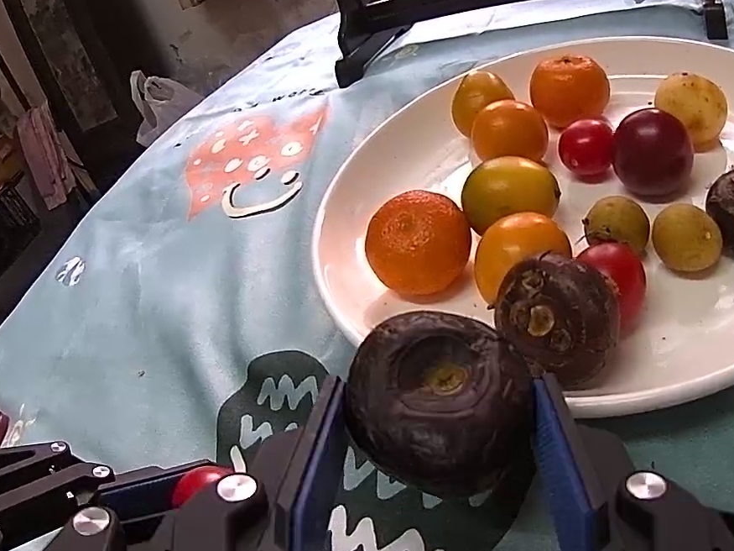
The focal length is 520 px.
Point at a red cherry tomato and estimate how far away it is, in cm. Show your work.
Location: (587, 140)
Opposite edges: (586, 118), (586, 181)
Size in the image = 181 − 118 = 63 px
Real size ≈ 3.0 cm
Depth = focal length × real size ÷ size in the image = 520 × 3.0 ÷ 63 = 24.8 cm
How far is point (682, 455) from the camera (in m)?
0.142
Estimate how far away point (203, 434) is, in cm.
21.5
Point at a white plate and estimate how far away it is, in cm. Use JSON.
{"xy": [700, 338], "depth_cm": 16.5}
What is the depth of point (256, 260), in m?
0.299
